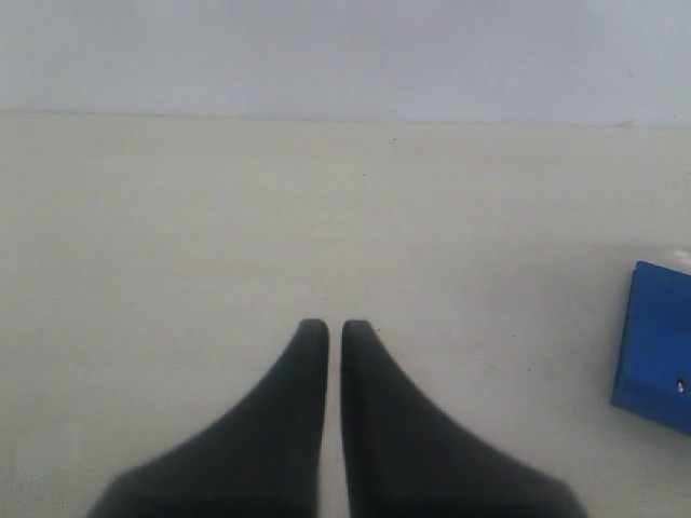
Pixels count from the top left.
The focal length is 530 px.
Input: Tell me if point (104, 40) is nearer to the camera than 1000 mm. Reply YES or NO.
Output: YES
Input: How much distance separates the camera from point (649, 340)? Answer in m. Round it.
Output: ~0.35 m
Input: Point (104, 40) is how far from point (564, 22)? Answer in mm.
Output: ~519 mm
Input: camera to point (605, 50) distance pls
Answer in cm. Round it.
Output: ~62 cm
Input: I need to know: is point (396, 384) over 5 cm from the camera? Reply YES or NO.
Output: YES
